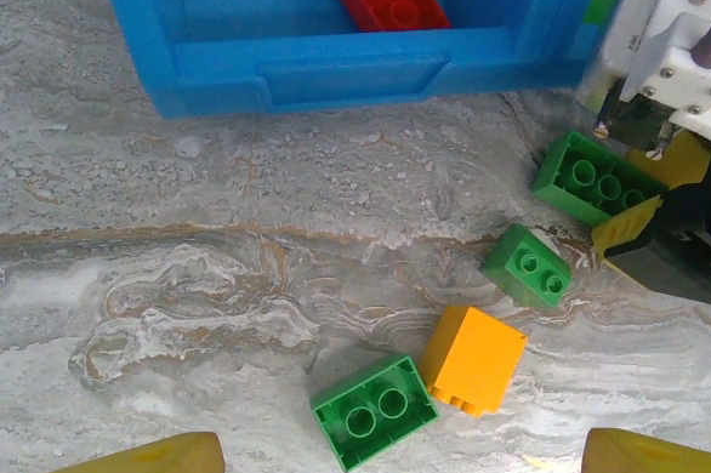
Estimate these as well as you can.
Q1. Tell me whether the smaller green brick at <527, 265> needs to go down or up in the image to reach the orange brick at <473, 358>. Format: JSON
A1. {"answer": "down"}

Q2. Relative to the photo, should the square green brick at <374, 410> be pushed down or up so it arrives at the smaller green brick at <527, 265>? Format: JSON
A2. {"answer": "up"}

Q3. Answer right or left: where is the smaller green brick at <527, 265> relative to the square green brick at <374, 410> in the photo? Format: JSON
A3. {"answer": "right"}

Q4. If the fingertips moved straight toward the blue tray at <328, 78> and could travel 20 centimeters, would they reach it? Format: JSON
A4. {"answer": true}

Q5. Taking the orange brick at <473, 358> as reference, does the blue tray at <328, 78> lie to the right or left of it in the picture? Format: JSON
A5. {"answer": "left"}

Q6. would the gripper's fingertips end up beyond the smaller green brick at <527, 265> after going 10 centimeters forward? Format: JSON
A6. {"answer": false}

